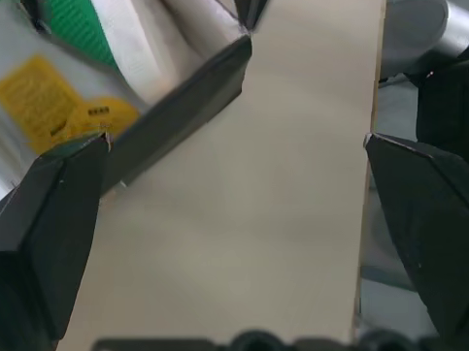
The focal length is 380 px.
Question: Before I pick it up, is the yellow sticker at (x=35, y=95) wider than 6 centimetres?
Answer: No.

